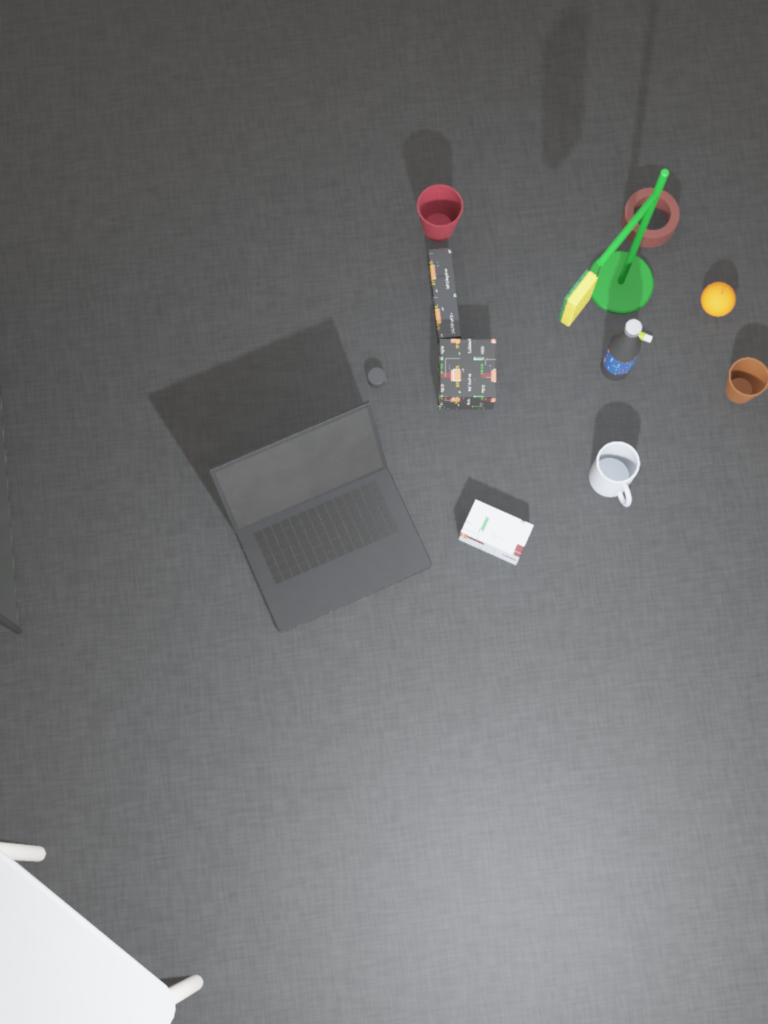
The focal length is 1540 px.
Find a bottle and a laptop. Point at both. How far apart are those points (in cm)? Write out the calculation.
Bottle: at (622, 351), depth ≈ 295.6 cm
Laptop: at (320, 517), depth ≈ 302.3 cm
Offset across the image ≈ 66.5 cm
Depth offset = 302.3 − 295.6 = 6.7 cm
Distance = √(offset across the image² + depth offset²) = √(66.5² + 6.7²) = 66.8 cm
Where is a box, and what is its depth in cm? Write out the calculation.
Position in the image: (495, 532)
Opposite edges: (467, 519), (524, 544)
Span in pixels = √((524 − 467)² + (544 − 519)²) = 62 px
Actual span ≈ 11.9 cm
Distance = focal length × actual span / span in pixels = 1540 × 11.9 / 62 = 295.6 cm
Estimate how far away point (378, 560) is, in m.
3.004
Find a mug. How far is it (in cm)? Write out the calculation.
Position in the image: (614, 471)
Opposite edges: (608, 496), (620, 442)
Span in pixels = √((620 − 608)² + (496 − 442)²) = 55 px
Actual span ≈ 10.8 cm
Distance = focal length × actual span / span in pixels = 1540 × 10.8 / 55 = 302.4 cm
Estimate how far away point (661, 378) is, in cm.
310.6
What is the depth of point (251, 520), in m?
3.004
